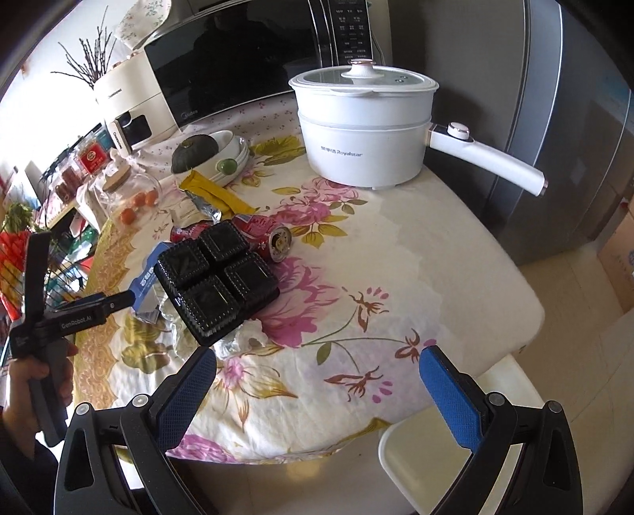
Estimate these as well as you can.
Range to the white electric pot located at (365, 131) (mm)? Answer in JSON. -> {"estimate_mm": 277}
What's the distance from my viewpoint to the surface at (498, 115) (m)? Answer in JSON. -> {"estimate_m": 0.270}
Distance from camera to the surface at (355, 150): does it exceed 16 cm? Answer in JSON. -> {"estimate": true}
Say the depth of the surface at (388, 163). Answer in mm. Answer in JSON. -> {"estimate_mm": 321}
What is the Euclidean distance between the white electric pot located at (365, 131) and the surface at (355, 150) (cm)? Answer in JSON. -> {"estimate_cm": 3.4}
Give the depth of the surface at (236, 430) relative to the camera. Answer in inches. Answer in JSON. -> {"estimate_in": 8.3}
